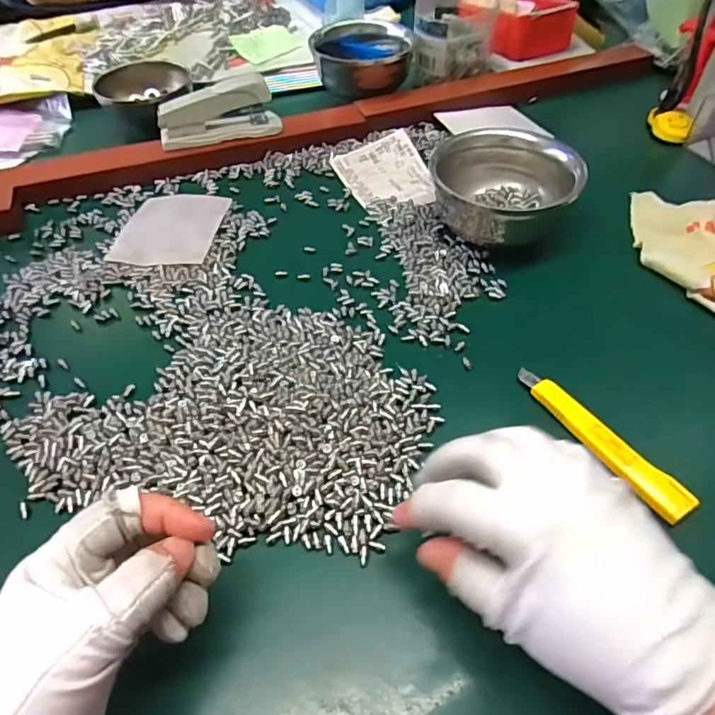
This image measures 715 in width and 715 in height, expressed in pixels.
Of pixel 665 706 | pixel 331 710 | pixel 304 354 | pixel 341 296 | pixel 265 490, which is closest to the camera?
pixel 665 706

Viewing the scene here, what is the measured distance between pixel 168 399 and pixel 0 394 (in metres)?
0.124

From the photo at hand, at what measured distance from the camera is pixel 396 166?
0.555 meters

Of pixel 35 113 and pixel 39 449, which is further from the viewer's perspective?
pixel 35 113

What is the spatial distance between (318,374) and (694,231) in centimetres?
35.9

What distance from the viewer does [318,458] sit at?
0.326m

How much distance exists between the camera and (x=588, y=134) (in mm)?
628

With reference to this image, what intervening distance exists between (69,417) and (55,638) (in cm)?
19.3

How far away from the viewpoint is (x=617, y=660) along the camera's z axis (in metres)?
0.189

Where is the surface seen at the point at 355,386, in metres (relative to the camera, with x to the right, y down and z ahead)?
(-0.002, 0.020, 0.363)

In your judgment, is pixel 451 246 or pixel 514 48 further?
pixel 514 48

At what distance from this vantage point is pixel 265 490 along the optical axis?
315 mm

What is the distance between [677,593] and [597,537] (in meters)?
0.036

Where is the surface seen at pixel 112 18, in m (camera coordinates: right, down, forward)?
(-0.396, -0.547, 0.847)

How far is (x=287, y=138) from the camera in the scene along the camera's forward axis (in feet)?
1.879

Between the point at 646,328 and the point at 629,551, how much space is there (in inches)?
12.99

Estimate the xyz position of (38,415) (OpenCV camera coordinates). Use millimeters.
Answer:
(-218, 39, 359)

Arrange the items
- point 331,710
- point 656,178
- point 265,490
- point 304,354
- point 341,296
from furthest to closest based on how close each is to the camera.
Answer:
point 656,178
point 341,296
point 304,354
point 265,490
point 331,710

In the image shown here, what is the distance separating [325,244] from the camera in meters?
0.479

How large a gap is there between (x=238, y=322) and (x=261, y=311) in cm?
2.0

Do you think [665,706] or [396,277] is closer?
[665,706]

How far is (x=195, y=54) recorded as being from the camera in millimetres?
763

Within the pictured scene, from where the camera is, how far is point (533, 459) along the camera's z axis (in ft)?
0.765
